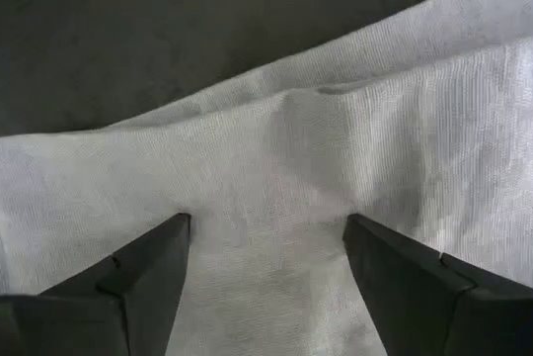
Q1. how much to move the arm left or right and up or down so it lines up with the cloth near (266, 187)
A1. Left 0.3 cm / up 1.5 cm.

